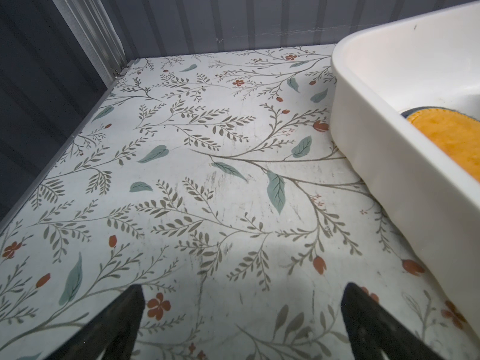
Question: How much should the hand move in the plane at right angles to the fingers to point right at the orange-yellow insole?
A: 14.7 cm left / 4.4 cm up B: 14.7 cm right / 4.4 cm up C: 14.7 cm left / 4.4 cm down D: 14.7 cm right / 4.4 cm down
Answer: B

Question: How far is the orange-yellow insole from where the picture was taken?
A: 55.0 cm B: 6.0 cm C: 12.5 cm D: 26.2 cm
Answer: C

